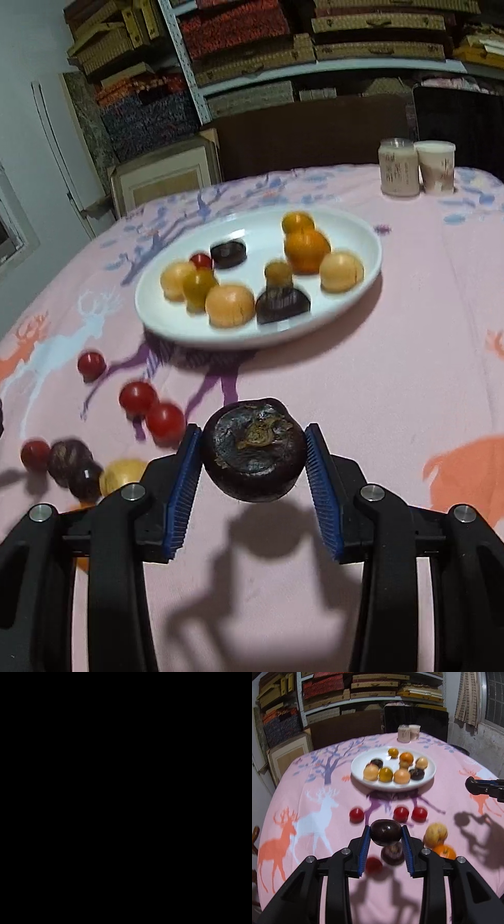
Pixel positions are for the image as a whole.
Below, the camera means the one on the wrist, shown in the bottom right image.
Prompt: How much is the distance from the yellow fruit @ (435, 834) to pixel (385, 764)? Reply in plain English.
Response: The direct distance between the yellow fruit @ (435, 834) and pixel (385, 764) works out to 29.1 centimetres.

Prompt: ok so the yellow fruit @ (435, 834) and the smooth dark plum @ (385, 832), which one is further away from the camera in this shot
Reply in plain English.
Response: Comparing the yellow fruit @ (435, 834) with the smooth dark plum @ (385, 832), the object at greater depth is the yellow fruit.

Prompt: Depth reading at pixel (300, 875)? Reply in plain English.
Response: Pixel (300, 875) sits 4.9 centimetres from the camera.

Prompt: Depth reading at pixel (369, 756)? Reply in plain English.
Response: From the lens, pixel (369, 756) is about 41.1 centimetres away.

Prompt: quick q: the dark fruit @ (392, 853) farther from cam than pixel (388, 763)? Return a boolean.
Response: false

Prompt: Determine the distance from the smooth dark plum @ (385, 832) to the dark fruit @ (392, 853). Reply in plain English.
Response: The real-world distance between the smooth dark plum @ (385, 832) and the dark fruit @ (392, 853) is approximately 9.1 centimetres.

